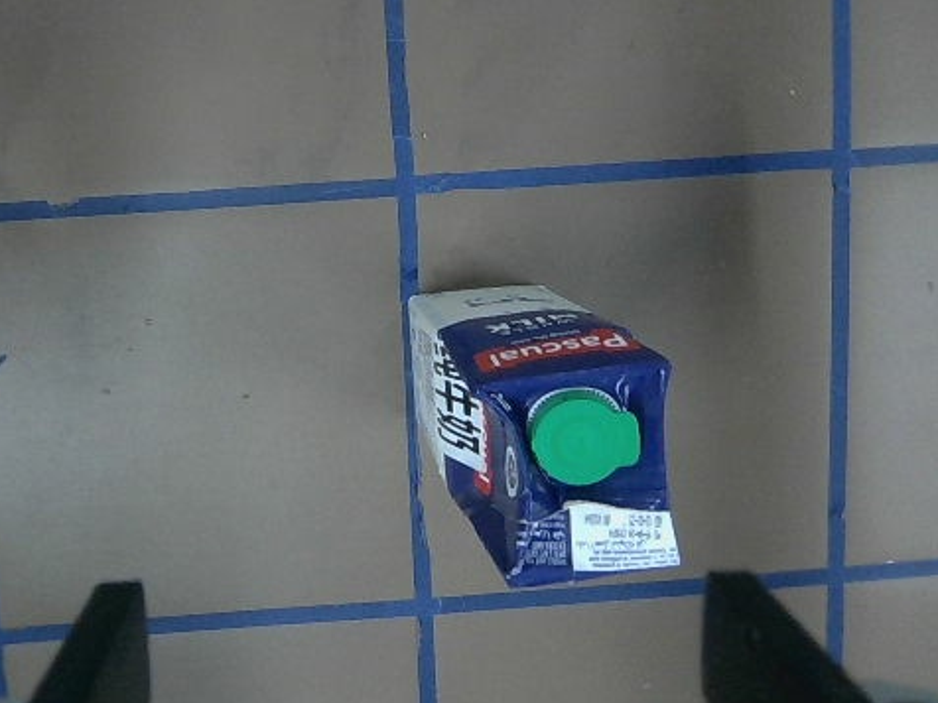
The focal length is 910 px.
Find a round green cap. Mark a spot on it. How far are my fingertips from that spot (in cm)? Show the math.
Where the fingertips would meet: at (420, 601), depth ≈ 16.0 cm
Round green cap: at (586, 434), depth ≈ 30.9 cm
Ahead = object depth − fingertip depth = 30.9 − 16.0 = 14.9 cm
Right of the fingertips ≈ 6.7 cm
Down from the fingertips ≈ -0.1 cm
Straight-line distance = √(ahead² + right² + down²) = √(14.9² + 6.7² + (-0.1)²) = 16.3 cm
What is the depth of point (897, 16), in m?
0.490
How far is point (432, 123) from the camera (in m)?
0.489
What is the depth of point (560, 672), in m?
0.532
